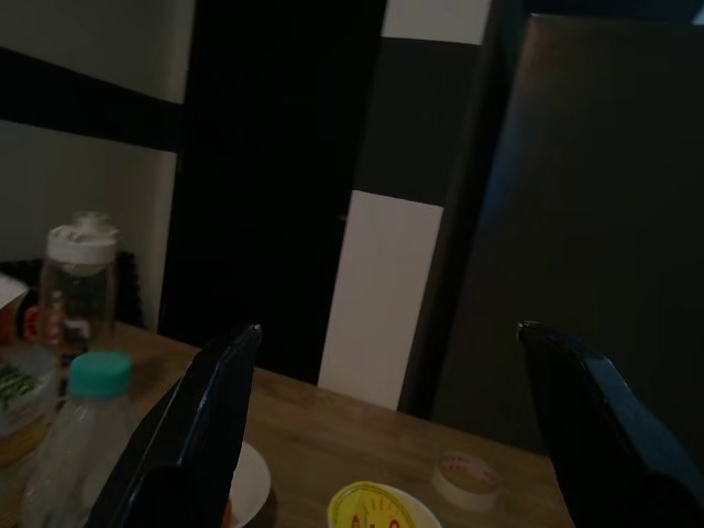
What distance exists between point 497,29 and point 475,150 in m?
0.187

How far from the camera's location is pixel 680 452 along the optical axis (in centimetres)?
6.4

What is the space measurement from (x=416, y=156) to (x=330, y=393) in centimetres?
40.2

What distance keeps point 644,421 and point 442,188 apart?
2.104 ft

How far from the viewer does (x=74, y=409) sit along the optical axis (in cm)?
23.3

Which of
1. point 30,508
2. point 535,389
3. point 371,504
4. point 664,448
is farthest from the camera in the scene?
point 371,504

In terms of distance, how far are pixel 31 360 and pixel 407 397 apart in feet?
1.878

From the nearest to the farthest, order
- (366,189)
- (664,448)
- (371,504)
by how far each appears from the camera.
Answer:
(664,448)
(371,504)
(366,189)

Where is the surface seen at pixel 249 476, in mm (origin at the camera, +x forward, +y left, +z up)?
(433, 101, -213)

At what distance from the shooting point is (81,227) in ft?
1.420

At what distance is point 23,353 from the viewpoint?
1.042 ft

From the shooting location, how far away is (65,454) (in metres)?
0.230

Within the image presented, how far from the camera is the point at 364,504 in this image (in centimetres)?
36.0

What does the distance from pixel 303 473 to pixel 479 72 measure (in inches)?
23.50

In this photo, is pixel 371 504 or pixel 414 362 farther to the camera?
pixel 414 362

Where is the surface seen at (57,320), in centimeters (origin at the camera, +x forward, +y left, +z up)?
(43.6, 29.0, -6.1)

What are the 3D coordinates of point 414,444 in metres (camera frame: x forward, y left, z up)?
(0.628, -0.087, -0.263)

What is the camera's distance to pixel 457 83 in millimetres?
671

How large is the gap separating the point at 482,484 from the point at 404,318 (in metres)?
0.263

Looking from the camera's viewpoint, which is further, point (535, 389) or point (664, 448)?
point (535, 389)

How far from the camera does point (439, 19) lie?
2.190 ft

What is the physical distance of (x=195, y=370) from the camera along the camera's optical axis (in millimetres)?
82
